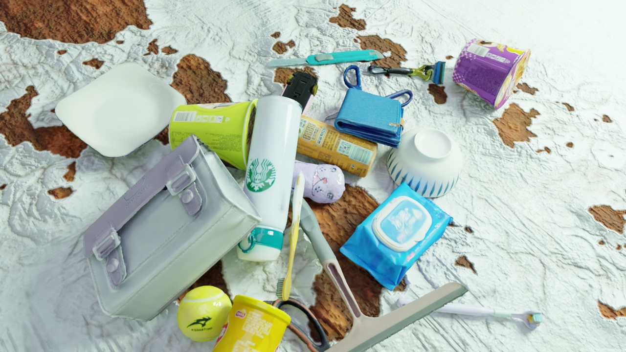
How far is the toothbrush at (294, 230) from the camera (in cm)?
60.3
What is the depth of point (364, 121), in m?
0.698
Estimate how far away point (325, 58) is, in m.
0.836
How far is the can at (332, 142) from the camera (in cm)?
69.6
